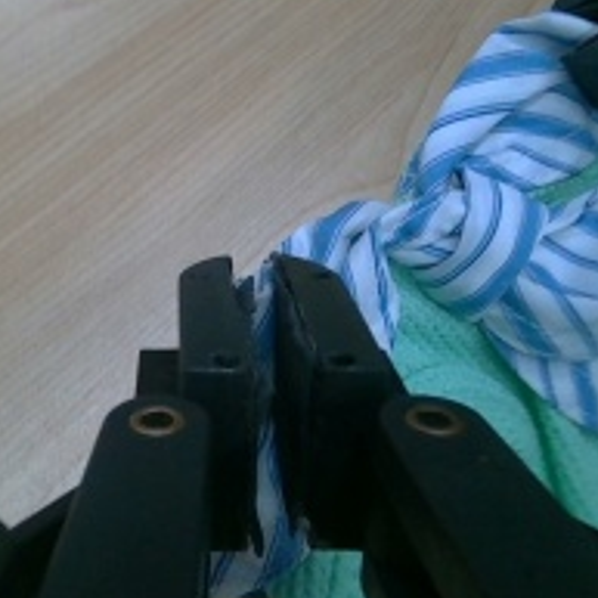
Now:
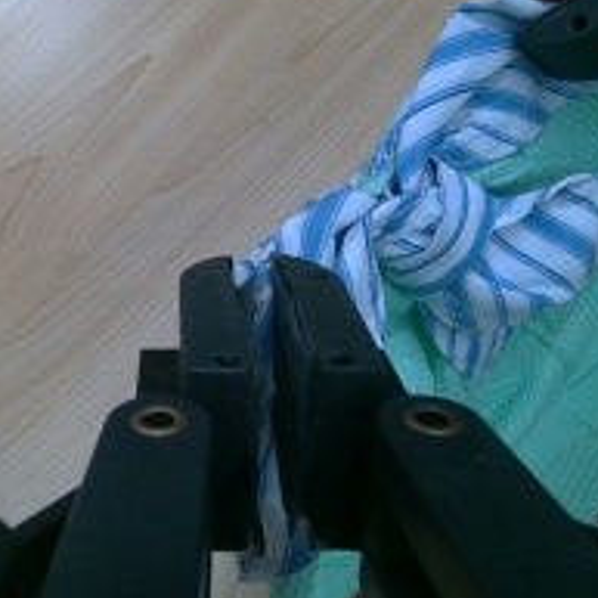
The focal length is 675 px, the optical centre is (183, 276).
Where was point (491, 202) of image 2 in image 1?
moved
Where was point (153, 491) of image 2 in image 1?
on the gripper
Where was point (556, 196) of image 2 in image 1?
moved
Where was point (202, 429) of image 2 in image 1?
on the gripper
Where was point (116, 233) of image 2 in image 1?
[4, 50]
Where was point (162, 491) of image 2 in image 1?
on the gripper
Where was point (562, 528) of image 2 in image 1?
on the gripper
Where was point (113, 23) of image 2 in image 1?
out of view
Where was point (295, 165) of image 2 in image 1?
out of view
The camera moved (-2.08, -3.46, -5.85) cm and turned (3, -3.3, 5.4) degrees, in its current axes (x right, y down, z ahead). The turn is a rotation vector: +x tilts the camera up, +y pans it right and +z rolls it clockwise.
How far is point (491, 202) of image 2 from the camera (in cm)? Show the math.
In image 1: it moved, so can't triangulate
Depth by eye ≈ 11.6 cm
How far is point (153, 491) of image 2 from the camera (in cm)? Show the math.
In image 1: it moves with the camera, so can't triangulate
Depth by eye ≈ 6.0 cm
